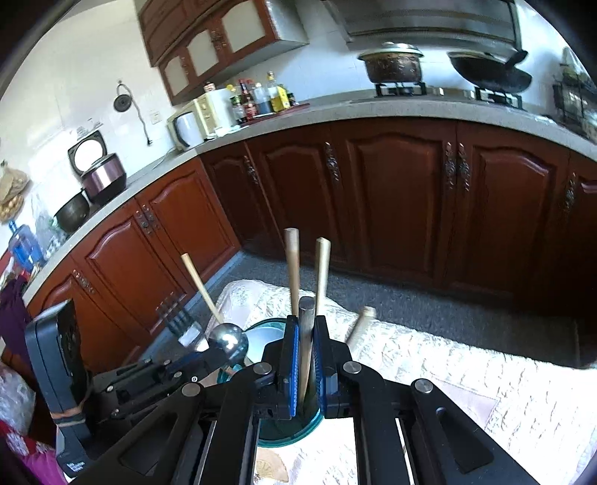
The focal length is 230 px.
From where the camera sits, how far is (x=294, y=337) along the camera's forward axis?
104 mm

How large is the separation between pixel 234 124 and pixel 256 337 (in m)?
1.35

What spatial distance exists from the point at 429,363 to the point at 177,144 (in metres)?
1.72

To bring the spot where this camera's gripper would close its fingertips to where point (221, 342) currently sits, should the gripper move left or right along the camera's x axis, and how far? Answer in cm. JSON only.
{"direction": "left", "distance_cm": 7.8}

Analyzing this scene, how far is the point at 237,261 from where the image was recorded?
147.9 centimetres

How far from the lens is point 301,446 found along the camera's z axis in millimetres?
229

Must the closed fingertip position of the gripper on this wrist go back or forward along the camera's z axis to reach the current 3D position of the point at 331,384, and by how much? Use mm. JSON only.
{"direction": "back", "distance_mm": 55}

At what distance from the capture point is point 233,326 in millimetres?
218

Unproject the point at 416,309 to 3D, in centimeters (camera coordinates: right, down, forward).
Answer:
(50.1, 19.1, 89.7)

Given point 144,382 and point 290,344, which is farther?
point 144,382

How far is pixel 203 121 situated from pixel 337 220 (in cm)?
100.1

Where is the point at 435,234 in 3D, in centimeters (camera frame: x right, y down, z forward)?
(47.2, -10.8, 70.1)

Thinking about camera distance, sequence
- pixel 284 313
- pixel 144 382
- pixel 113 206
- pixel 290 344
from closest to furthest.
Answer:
pixel 290 344 → pixel 144 382 → pixel 284 313 → pixel 113 206

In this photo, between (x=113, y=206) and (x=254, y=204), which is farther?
(x=254, y=204)

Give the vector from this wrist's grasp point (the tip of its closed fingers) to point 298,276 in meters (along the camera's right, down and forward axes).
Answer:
(-0.003, -0.029, 0.035)

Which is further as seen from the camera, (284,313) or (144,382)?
(284,313)

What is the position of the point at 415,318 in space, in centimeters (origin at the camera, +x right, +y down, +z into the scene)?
(48.3, 22.5, 86.8)

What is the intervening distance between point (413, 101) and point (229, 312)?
675 millimetres

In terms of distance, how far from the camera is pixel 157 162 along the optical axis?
3.972 feet

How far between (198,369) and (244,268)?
4.264 ft

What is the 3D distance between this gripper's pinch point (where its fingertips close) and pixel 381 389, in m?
0.07

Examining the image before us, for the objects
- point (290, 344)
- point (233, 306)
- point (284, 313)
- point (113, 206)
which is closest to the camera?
point (290, 344)

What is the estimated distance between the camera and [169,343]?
111.7 cm

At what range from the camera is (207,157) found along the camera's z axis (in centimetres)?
104.0

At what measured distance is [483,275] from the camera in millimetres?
669

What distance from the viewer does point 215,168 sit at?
3.526 ft

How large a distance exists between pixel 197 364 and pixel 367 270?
3.105ft
